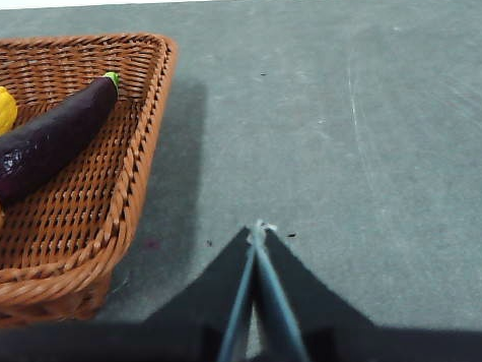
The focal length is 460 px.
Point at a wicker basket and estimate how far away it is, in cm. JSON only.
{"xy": [55, 240], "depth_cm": 27.7}
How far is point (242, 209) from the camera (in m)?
0.32
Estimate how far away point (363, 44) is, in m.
0.56
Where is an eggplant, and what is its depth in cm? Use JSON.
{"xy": [16, 162], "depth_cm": 28.1}
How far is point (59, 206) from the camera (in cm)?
30.1
